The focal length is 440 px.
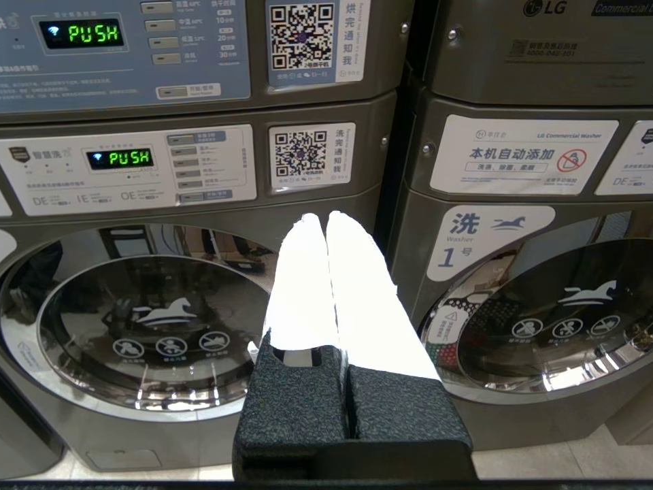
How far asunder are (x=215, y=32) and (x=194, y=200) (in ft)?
0.667

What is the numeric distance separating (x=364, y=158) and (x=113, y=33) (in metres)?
0.305

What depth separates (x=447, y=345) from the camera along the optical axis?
830mm

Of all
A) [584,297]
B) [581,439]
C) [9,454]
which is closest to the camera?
[584,297]

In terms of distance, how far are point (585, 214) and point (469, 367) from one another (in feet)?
1.300

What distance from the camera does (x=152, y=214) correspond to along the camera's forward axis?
21.44 inches

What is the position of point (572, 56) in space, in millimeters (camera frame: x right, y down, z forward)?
(246, -190, 467)

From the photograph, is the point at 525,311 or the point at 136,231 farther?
the point at 525,311

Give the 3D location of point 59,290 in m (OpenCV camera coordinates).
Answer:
(-0.394, 0.068, 0.626)

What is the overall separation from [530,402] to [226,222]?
0.810m

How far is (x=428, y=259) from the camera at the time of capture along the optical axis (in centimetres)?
67.0

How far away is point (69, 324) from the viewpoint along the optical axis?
0.686 m

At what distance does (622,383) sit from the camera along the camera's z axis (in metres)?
1.025

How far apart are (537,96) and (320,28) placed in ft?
0.805

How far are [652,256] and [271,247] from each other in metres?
0.597

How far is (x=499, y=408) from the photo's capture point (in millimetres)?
1042

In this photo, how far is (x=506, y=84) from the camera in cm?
48.6

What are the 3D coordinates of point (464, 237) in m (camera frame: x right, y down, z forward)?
(0.191, -0.011, 0.641)

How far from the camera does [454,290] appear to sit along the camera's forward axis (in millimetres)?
724

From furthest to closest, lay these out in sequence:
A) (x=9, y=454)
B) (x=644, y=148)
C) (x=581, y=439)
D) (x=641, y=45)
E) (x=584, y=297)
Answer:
1. (x=581, y=439)
2. (x=9, y=454)
3. (x=584, y=297)
4. (x=644, y=148)
5. (x=641, y=45)

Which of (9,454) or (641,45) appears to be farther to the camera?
(9,454)

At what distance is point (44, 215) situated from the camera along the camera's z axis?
51.7 centimetres

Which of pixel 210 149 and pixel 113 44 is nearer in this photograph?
pixel 113 44
